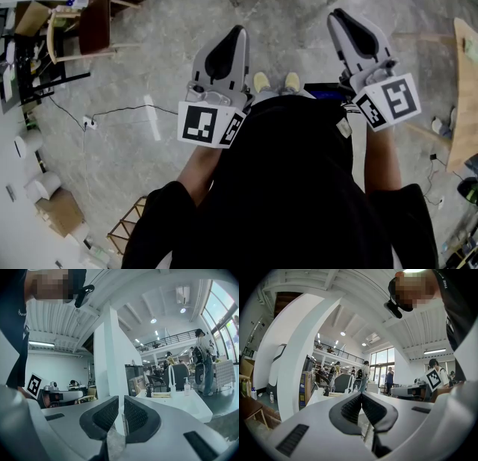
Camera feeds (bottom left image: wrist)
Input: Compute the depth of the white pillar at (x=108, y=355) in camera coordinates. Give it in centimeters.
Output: about 101 cm
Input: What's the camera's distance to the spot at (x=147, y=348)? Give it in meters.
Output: about 5.80 m
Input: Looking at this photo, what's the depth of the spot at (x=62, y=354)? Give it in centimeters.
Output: about 282 cm
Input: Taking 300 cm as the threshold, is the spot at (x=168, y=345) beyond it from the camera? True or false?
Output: true
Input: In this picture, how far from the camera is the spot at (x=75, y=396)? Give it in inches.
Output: about 6 in
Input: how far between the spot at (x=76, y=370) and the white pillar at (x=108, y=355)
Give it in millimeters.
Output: about 3482 mm
